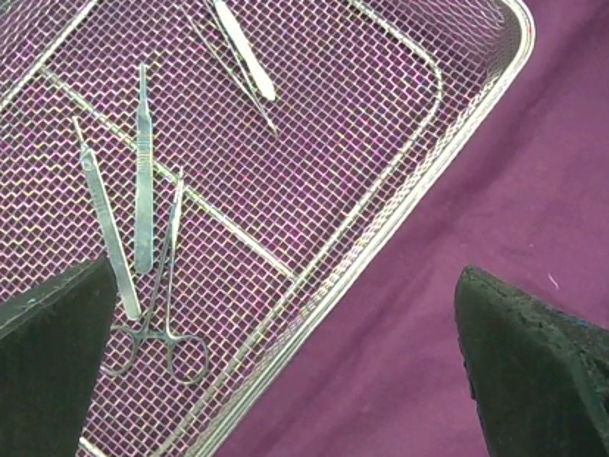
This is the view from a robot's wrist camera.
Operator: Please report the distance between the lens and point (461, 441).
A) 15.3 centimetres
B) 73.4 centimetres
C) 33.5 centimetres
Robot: C
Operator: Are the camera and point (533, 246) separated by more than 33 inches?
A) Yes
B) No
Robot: B
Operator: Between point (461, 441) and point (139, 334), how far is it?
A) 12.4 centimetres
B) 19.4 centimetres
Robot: B
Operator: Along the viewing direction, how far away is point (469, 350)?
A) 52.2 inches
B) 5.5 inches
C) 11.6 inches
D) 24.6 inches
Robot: B
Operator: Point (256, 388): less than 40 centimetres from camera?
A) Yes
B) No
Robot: A
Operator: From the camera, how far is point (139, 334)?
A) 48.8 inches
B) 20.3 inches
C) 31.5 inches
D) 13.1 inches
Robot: D
